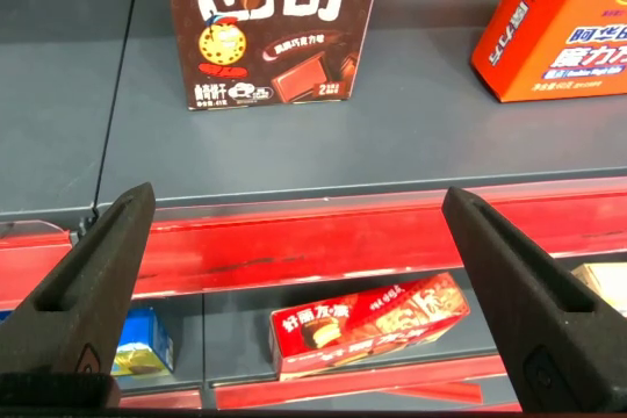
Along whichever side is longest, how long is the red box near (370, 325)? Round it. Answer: 10in
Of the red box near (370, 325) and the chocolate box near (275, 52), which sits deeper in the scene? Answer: the red box
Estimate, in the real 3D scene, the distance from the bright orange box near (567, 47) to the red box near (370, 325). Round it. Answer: 14in
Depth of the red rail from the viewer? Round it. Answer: 7in
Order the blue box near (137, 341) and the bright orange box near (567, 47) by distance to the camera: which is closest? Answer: the bright orange box
